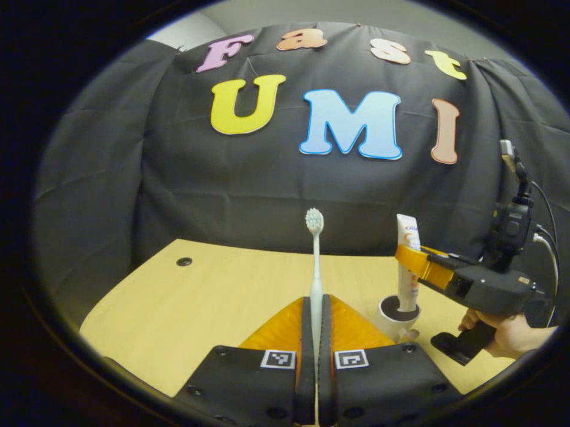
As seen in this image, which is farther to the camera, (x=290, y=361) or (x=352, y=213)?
(x=352, y=213)

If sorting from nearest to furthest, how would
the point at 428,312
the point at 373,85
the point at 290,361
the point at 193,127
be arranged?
the point at 290,361 < the point at 428,312 < the point at 373,85 < the point at 193,127

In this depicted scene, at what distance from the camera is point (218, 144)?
2.504ft

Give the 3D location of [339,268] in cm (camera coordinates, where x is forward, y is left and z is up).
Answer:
(59.8, -17.9, -21.4)

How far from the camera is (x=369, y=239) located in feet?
2.603

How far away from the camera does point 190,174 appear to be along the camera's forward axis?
0.816 metres

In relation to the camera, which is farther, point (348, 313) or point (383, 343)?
point (348, 313)

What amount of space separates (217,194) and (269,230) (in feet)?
0.980

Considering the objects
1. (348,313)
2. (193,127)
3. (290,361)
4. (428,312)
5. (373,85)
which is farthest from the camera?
(193,127)

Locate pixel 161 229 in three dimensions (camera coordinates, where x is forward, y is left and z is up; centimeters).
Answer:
(92.0, 71.2, -9.3)

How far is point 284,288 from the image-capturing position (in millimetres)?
504

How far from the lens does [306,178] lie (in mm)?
757

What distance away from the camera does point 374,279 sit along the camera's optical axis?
0.523 metres

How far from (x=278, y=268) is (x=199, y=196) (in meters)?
0.538

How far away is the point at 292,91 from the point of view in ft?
2.152

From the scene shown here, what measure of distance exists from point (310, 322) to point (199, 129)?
94.3cm

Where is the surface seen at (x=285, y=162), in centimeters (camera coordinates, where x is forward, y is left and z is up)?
(75.0, 0.1, 23.4)

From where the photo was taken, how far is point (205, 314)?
1.236 feet

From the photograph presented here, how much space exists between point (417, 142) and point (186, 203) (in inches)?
43.97

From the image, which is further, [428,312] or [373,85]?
[373,85]

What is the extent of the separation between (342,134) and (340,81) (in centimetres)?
30.1

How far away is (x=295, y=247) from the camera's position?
848 millimetres

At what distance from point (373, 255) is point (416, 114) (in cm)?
79.5
